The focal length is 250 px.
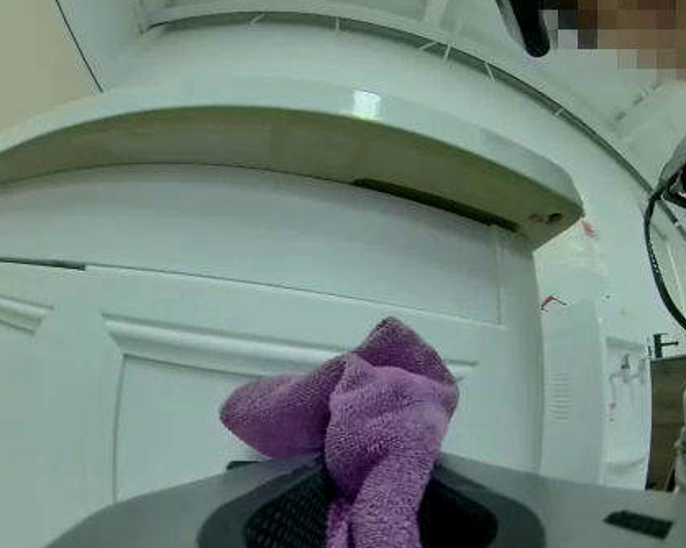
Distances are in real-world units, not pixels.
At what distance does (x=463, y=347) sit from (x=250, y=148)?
20.0 centimetres

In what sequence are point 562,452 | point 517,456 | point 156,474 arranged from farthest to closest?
point 562,452 > point 517,456 > point 156,474

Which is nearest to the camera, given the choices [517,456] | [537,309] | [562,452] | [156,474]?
[156,474]

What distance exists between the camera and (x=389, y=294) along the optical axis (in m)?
0.159

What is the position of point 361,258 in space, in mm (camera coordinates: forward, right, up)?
(167, 12, 11)

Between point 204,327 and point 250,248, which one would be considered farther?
point 250,248

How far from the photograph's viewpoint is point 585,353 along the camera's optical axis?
42.2 centimetres

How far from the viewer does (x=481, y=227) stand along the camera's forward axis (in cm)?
20.1

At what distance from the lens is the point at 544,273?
66.0 cm

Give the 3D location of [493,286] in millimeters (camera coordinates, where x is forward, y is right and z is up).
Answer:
(177, 118, -6)

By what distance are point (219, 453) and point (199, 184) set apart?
18.0 cm

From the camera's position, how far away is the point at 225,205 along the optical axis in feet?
0.556

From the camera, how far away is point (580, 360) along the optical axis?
0.429 meters

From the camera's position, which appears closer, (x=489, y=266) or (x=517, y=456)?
(x=517, y=456)

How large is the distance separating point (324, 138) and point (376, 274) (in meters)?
0.098

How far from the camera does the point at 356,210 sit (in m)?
0.183

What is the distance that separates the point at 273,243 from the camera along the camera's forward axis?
0.531 ft

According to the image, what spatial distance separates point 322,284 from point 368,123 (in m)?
0.106

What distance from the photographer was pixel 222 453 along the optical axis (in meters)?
0.103

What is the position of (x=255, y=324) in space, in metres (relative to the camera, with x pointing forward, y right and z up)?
(0.129, -0.048, -0.026)

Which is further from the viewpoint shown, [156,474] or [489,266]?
[489,266]

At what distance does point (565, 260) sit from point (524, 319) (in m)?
0.680
